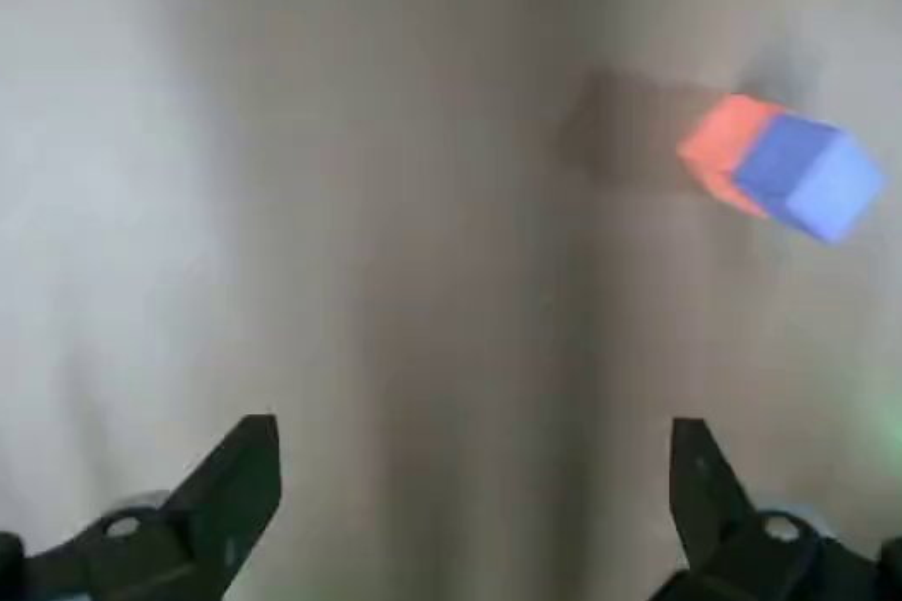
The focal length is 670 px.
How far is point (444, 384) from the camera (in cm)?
51.1
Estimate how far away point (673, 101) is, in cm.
50.3
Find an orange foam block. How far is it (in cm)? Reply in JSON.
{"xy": [714, 149], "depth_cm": 49.9}
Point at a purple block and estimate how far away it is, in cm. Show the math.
Position in the image: (807, 172)
Edges: (759, 137), (860, 213)
Apparent size = √((860 − 759)² + (213 − 137)²) = 126 px
Physical size ≈ 8.3 cm
Depth = focal length × physical size ÷ apparent size = 670 × 8.3 ÷ 126 = 44.1 cm
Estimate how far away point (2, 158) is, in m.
0.351
